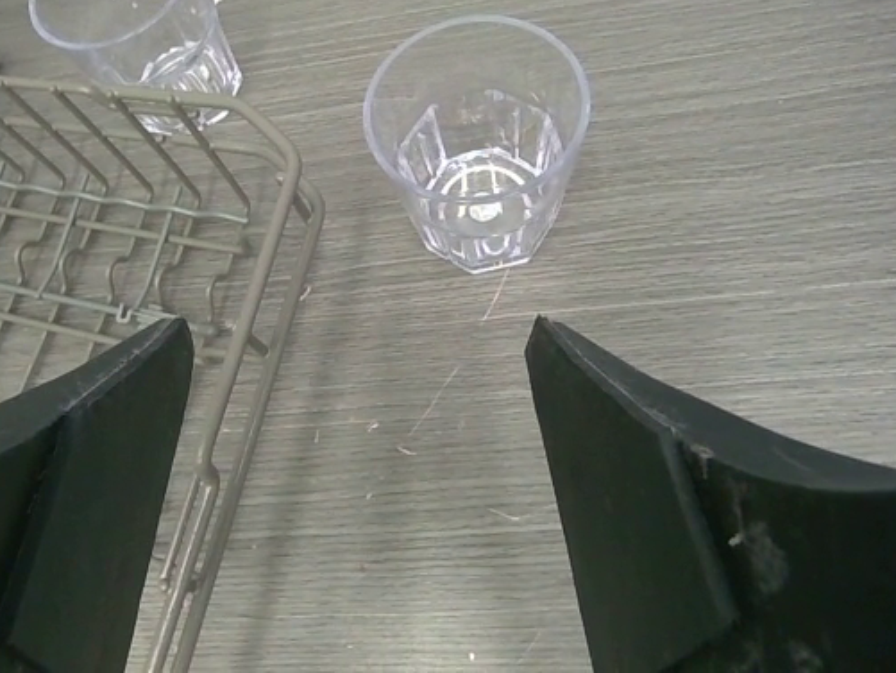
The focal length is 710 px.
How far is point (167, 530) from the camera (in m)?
0.308
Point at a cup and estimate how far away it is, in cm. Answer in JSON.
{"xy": [478, 108], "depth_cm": 32.4}
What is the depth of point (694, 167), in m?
0.328
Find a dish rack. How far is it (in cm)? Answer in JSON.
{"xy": [2, 224], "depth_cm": 39.3}
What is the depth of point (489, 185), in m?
0.342
